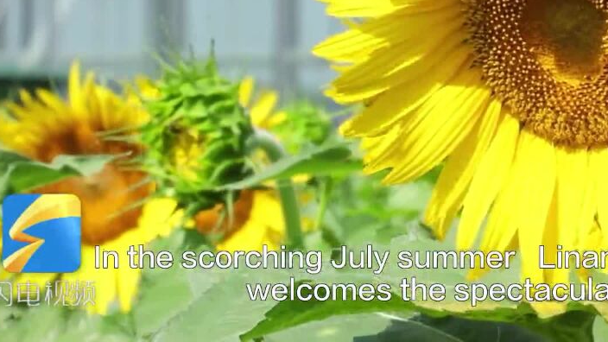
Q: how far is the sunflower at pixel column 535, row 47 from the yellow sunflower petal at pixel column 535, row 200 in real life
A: About 6.9 centimeters apart.
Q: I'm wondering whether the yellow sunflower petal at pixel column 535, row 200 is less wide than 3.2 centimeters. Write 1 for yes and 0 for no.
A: 1
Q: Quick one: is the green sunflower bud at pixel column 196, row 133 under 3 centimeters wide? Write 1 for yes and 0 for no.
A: 0
